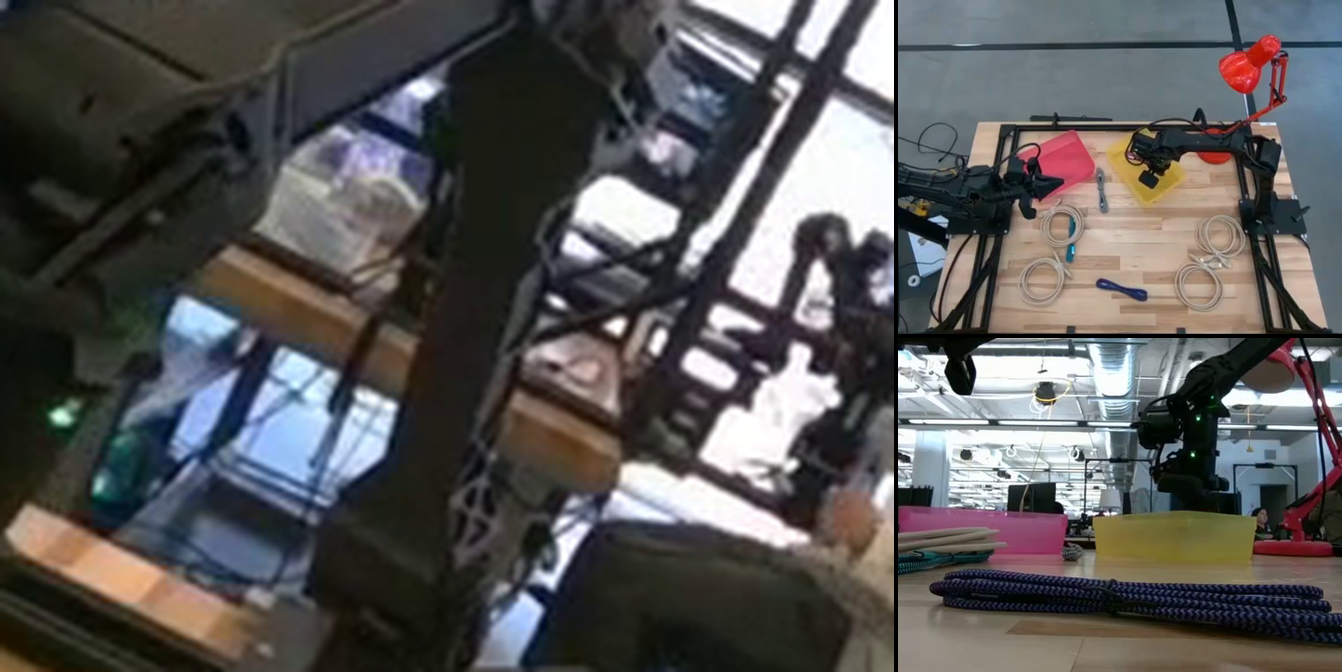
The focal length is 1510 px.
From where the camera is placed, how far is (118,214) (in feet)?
1.21

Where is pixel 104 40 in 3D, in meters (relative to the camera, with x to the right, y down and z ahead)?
(-0.089, -0.076, 0.394)

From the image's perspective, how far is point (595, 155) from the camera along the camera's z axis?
59.9cm

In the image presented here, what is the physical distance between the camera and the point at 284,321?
2.02 metres

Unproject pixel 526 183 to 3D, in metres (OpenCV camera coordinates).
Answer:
(0.031, -0.060, 0.614)

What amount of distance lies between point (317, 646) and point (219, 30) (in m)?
0.42

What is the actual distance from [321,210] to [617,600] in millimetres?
785

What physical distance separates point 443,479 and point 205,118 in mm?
330

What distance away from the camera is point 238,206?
0.41 m

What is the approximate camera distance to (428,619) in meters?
0.71

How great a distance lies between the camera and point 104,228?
1.204 ft

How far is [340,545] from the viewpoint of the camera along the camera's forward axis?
71.7cm

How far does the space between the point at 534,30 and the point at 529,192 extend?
3.17 inches

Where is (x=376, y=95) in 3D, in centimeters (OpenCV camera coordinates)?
(-2.3, -7.4, 48.0)

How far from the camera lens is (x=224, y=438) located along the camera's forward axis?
324.9 cm

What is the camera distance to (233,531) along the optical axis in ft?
10.09
